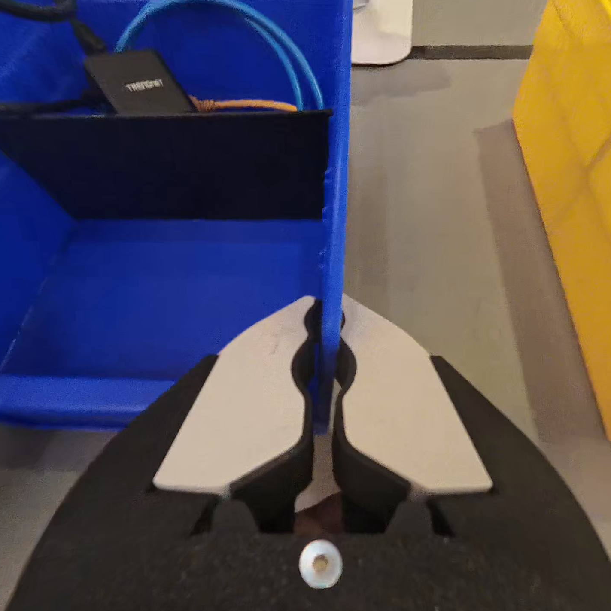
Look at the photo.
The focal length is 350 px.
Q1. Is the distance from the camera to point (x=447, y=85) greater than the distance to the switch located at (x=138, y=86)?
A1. Yes

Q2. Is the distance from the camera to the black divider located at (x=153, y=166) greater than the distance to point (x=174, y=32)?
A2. No

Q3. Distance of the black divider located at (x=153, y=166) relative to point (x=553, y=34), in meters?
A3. 0.26 m

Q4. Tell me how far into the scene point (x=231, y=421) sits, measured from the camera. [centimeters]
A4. 8 cm

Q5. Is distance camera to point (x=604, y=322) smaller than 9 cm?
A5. No

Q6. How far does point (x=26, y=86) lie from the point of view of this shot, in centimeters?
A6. 24 cm

